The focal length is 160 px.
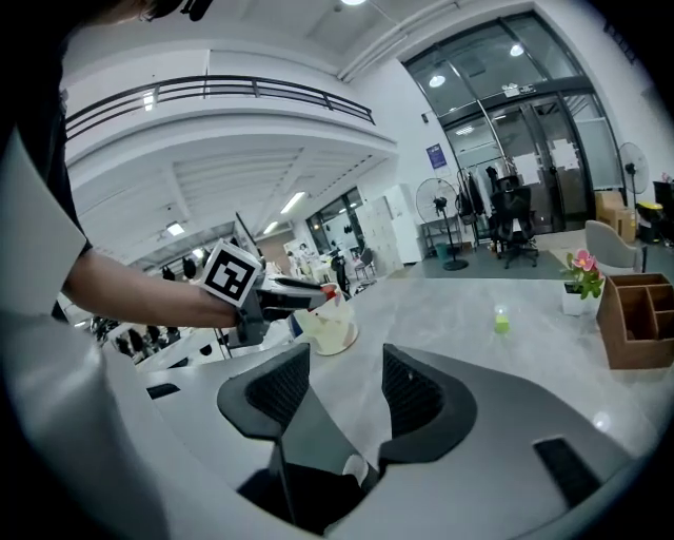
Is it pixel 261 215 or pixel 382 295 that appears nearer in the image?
pixel 382 295

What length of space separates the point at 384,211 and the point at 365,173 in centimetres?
127.9

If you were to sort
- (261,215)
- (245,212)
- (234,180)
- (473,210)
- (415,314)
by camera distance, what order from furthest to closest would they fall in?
(261,215) → (245,212) → (473,210) → (234,180) → (415,314)

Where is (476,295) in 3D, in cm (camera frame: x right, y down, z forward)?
(46.0, 9.3, 46.3)

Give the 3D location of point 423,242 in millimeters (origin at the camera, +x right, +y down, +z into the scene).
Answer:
(1686, -590, 3199)

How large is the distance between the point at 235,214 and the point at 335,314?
135.4cm

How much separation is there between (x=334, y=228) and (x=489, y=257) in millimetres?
4372

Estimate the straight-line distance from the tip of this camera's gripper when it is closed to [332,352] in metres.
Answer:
0.44

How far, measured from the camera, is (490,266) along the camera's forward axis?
1834mm

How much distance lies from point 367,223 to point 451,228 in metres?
1.94

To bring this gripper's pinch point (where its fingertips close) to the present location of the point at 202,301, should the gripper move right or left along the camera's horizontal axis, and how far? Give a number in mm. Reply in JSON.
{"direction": "left", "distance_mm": 188}

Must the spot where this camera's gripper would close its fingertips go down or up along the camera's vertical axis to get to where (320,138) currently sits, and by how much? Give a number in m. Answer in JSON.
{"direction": "up", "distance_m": 1.776}

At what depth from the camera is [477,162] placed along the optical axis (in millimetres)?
2187

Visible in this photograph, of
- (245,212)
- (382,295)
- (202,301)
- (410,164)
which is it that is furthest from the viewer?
(245,212)

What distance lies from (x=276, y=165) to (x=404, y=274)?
313.3cm

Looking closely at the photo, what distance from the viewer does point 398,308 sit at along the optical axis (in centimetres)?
60.5

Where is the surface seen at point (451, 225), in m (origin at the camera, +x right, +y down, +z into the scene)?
(2.184, -0.915, 2.877)

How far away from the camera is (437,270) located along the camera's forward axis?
248.2 centimetres

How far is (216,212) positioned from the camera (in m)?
2.82

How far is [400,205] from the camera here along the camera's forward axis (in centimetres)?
316.6

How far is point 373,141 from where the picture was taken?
2434 mm

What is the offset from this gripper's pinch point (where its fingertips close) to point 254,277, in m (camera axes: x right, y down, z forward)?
(-0.112, -0.042, 0.085)

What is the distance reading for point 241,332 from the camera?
0.21m

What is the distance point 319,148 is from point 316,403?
270.8 cm

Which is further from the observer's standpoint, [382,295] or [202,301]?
[382,295]

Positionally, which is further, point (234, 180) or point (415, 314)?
point (234, 180)

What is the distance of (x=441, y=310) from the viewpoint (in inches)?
19.08
